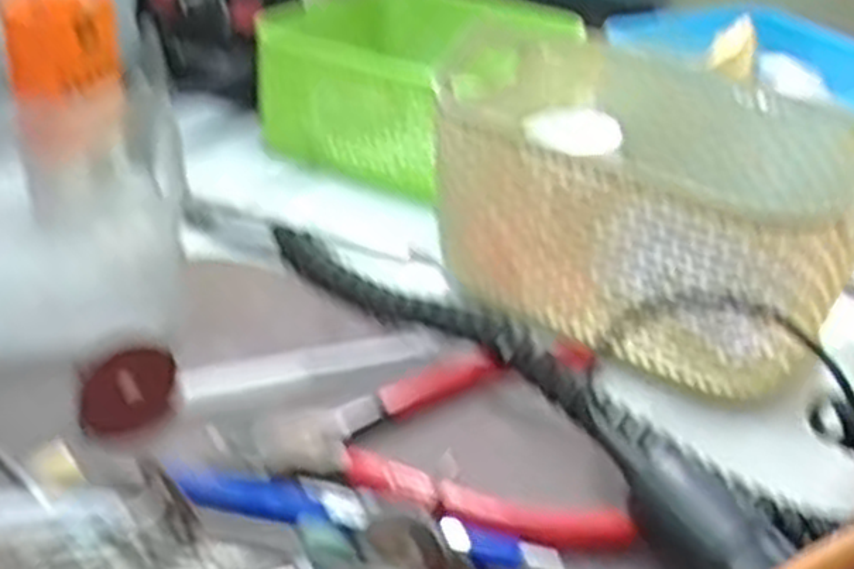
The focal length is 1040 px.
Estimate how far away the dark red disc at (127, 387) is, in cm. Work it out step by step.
Edges: (79, 392), (174, 392)
Physical span ~ 2.9 cm
Apparent span = 174 - 79 = 95 px
Depth = focal length * physical span / apparent span = 1040 * 2.9 / 95 = 31.7 cm
